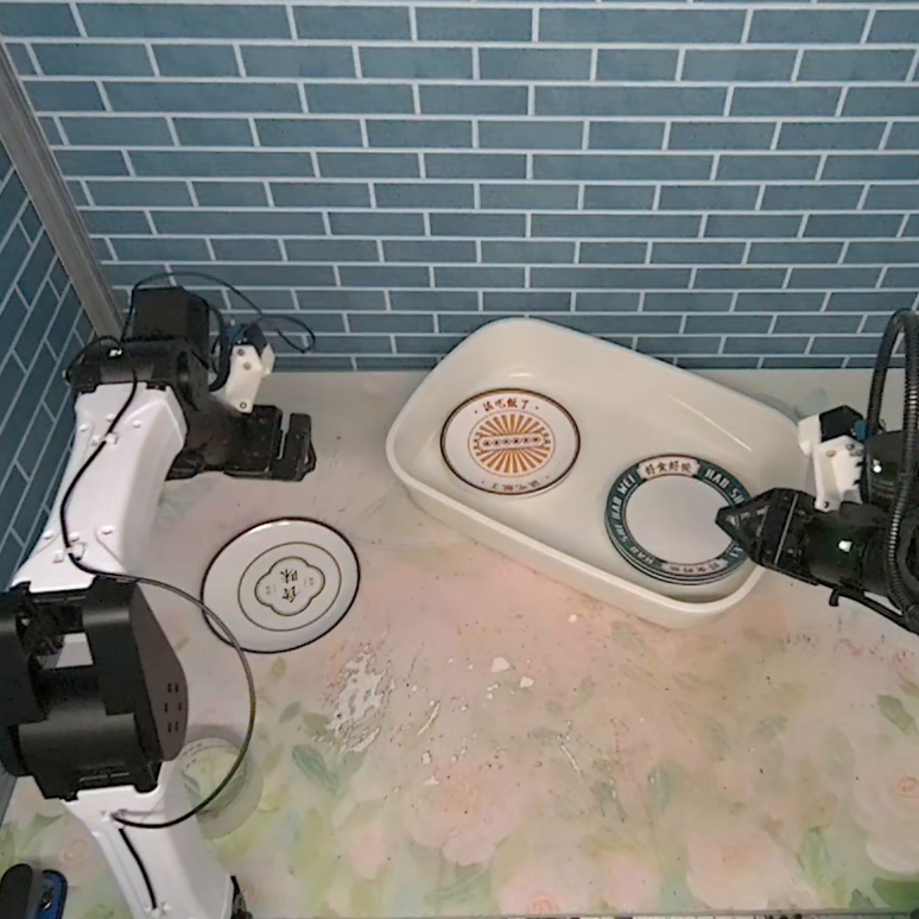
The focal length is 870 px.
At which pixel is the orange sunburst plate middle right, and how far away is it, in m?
(502, 442), 1.137 m
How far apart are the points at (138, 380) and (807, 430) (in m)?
0.53
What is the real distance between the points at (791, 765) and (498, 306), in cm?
66.6
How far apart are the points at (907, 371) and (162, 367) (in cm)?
51.7
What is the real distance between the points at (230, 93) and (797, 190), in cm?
65.8
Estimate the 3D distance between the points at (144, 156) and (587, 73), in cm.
51.6
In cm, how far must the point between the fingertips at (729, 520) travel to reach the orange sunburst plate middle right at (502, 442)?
40.9
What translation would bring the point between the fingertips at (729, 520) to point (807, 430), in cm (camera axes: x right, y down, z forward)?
5.4, -8.1, -5.2
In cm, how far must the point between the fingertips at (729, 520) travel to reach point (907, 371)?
25.9
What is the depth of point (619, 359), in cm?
114.1
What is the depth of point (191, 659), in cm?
96.7
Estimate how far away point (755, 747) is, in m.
0.90
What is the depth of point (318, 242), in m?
1.10
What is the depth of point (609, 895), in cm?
81.1
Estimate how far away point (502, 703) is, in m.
0.93
